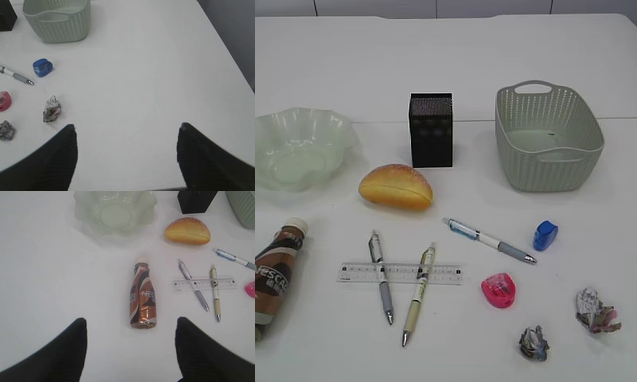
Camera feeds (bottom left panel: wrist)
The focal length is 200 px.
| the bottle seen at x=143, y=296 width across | 5.5 cm. |
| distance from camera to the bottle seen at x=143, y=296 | 41.3 cm. |
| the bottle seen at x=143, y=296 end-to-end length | 15.4 cm. |
